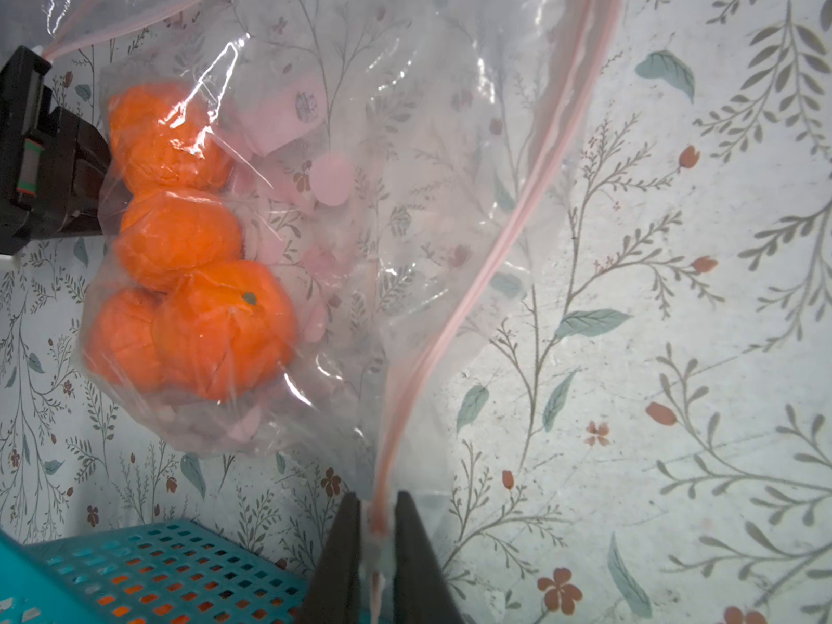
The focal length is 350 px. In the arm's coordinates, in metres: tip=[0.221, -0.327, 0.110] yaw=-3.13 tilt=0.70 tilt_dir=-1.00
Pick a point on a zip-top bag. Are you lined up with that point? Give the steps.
Zip-top bag: pixel (415, 217)
Going straight down, the gripper lands at: (451, 434)
Offset right in the picture ≈ -0.016 m
Offset up in the picture ≈ 0.111 m
Picture right, in the arm's axes = (cos(yaw), sin(yaw)) = (cos(-3.13), sin(-3.13)) = (-1.000, -0.012)
Picture up, in the arm's axes = (-sin(yaw), cos(yaw)) = (0.012, -1.000)
Move = offset right × picture right + offset up × picture up = -0.016 × (-1.000, -0.012) + 0.111 × (0.012, -1.000) = (0.017, -0.111) m
Target = tip + move = (0.221, -0.327) + (0.017, -0.111) = (0.238, -0.438) m
Distance to move = √(0.017² + (-0.111)²) = 0.112 m
Lined up (within 0.02 m)? 0.112 ≥ 0.02, so no
